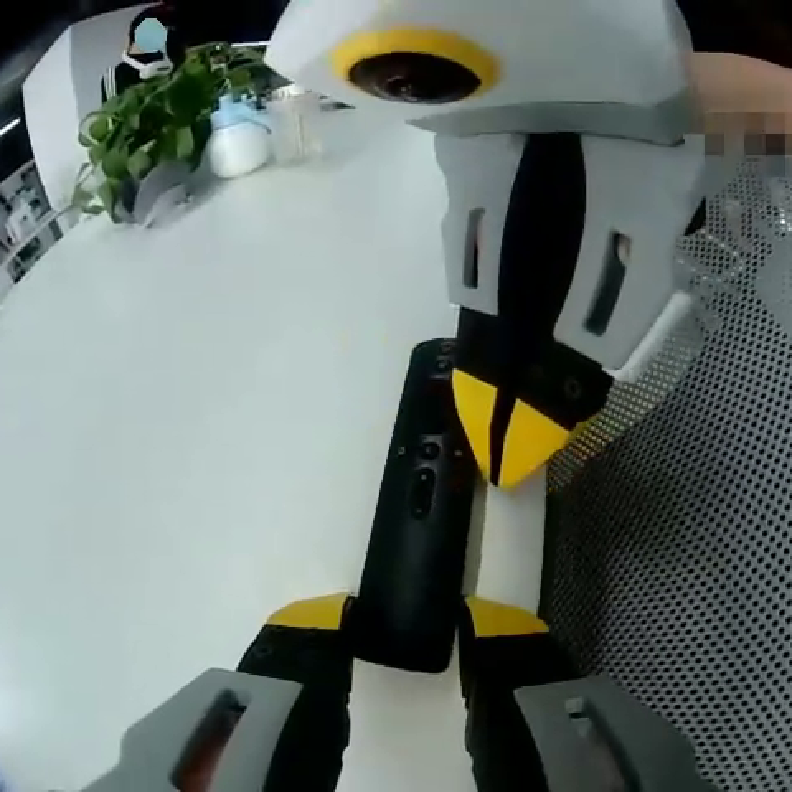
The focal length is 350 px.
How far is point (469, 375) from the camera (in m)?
0.12
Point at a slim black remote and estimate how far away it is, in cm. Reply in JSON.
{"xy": [403, 611], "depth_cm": 11.8}
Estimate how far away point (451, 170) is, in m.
0.09
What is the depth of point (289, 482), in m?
0.15
